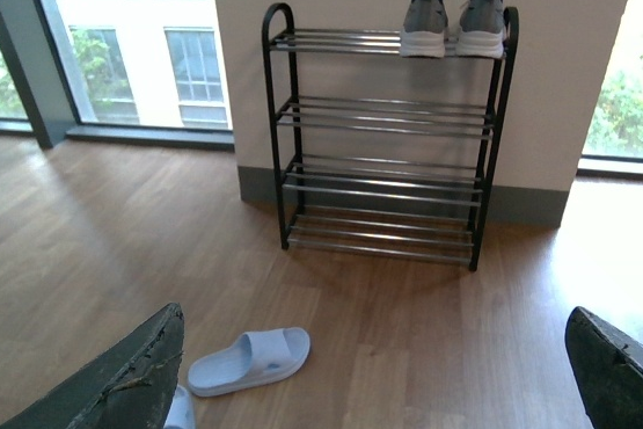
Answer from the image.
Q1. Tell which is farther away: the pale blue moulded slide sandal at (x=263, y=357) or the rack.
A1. The rack.

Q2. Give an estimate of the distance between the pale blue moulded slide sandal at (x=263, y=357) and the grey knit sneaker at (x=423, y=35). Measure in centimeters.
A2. 65.8 centimeters.

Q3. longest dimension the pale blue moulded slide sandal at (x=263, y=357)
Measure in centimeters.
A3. 22.4 centimeters.

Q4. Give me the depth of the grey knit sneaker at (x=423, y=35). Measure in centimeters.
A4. 85.3 centimeters.

